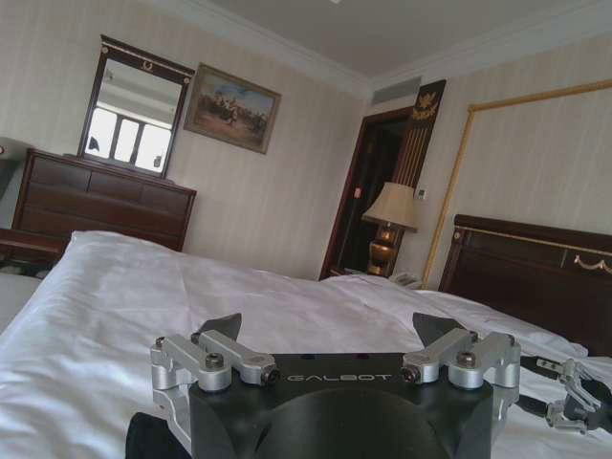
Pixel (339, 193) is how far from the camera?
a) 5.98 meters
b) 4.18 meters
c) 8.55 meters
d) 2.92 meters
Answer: b
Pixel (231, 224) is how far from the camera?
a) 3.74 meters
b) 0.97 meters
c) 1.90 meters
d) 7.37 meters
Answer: a
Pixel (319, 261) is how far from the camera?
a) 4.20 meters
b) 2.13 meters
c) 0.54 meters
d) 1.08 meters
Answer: a
